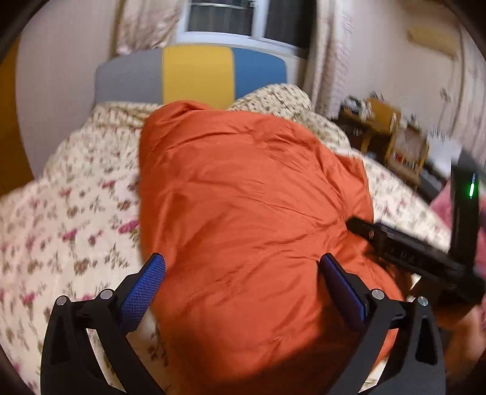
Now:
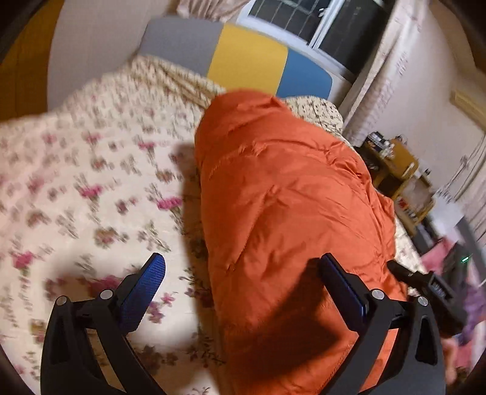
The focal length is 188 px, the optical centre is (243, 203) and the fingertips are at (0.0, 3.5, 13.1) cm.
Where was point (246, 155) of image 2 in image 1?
[162, 164]
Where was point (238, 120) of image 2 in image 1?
[160, 134]
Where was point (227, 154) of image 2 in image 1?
[151, 169]
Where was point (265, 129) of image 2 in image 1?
[179, 134]
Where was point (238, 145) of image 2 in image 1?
[157, 157]
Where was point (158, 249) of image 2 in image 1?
[118, 267]
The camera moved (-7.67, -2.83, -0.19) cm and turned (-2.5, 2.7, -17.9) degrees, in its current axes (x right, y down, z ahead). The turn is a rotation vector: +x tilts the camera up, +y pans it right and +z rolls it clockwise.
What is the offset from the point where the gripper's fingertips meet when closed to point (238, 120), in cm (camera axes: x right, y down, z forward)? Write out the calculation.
Same point in image 1: (160, 134)
Lens distortion: too large to triangulate
Depth by eye: about 19.7 cm
Right of the camera: about -0.5 cm
Down from the camera: about -9.4 cm
Offset = (right, down, depth) - fingertips = (-0.5, -9.4, 19.7) - (0.0, 3.5, 13.1) = (-0.5, -12.9, 6.6) cm
Between the fingers? no
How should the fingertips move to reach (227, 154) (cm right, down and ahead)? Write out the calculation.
Same point in image 1: (151, 169)
Lens distortion: too large to triangulate
Depth by eye: about 17.9 cm
Right of the camera = (x - centre x) * depth / focal length = (227 - 243) * 17.9 / 188 = -1.5 cm
Down from the camera = (y - centre y) * depth / focal length = (154 - 203) * 17.9 / 188 = -4.7 cm
Offset = (right, down, depth) - fingertips = (-1.5, -4.7, 17.9) - (0.0, 3.5, 13.1) = (-1.5, -8.2, 4.8) cm
Between the fingers? no
